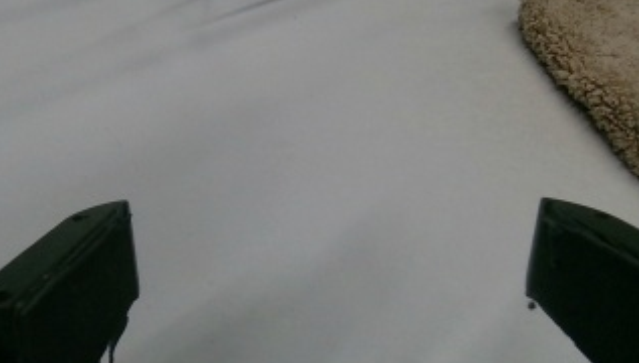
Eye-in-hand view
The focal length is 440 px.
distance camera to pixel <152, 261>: 5.2 inches
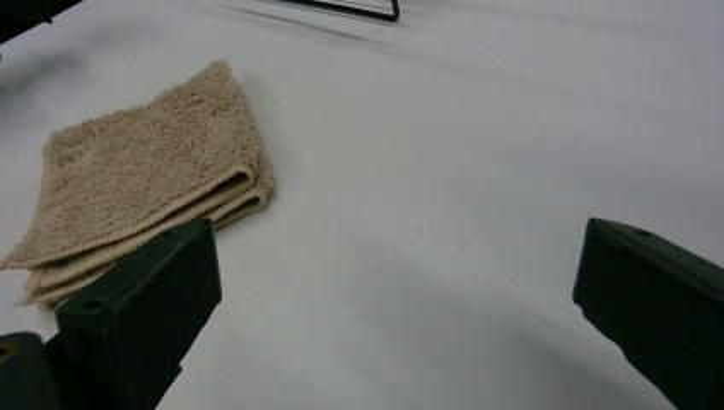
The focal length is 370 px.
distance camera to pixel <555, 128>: 6.7 inches
